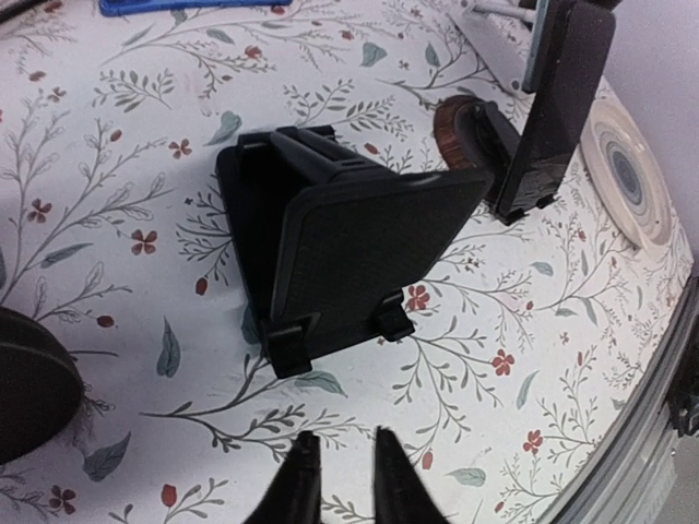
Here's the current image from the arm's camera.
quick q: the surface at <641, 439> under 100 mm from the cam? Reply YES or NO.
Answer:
NO
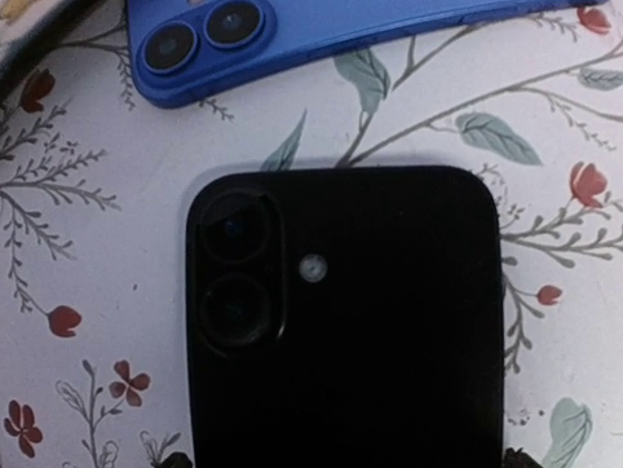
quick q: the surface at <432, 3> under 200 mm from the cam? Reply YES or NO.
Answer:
YES
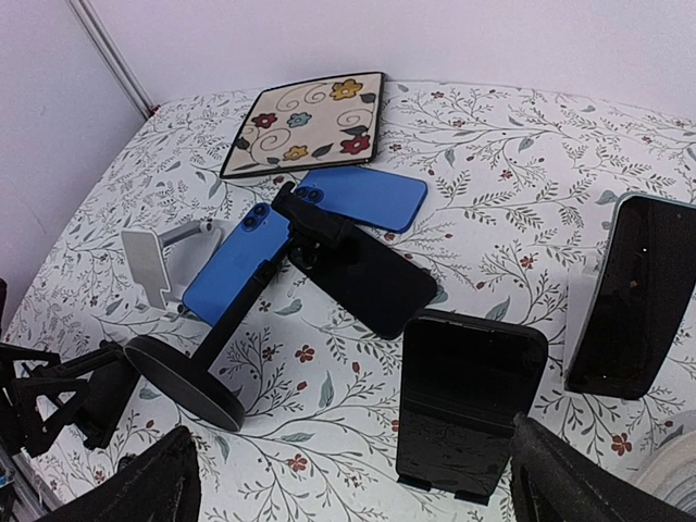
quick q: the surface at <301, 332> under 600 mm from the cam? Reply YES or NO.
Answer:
YES
